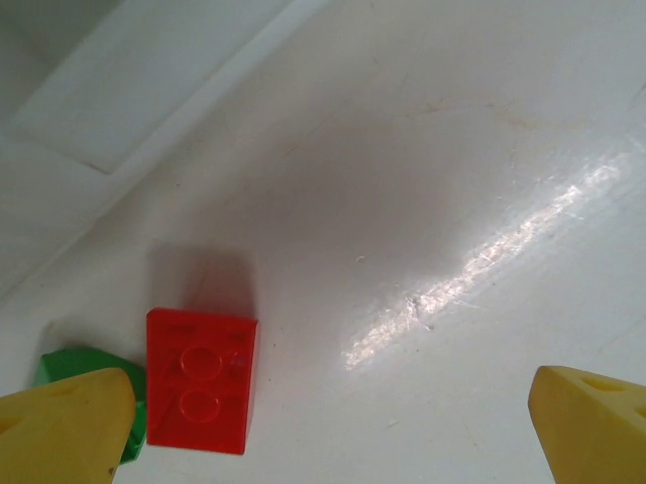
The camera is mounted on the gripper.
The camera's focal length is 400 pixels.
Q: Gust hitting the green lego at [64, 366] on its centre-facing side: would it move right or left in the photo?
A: left
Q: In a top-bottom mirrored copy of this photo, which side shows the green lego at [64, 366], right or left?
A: left
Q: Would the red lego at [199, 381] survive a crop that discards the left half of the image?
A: no
